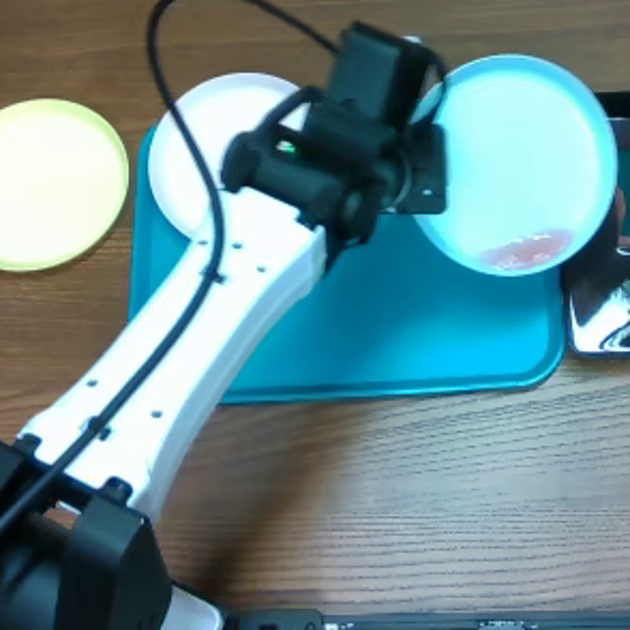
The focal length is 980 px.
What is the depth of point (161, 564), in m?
0.450
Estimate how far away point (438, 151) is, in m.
0.704
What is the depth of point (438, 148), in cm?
70.4
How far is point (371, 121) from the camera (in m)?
0.583
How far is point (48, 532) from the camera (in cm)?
47.0
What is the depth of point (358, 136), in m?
0.586
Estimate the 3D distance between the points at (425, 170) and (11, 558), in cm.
37.6
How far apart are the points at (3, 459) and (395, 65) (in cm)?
30.1
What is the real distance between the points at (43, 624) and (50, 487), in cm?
6.1
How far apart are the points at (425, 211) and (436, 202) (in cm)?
1.0
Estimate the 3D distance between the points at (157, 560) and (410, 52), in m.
0.320
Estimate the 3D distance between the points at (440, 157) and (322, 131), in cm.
13.5
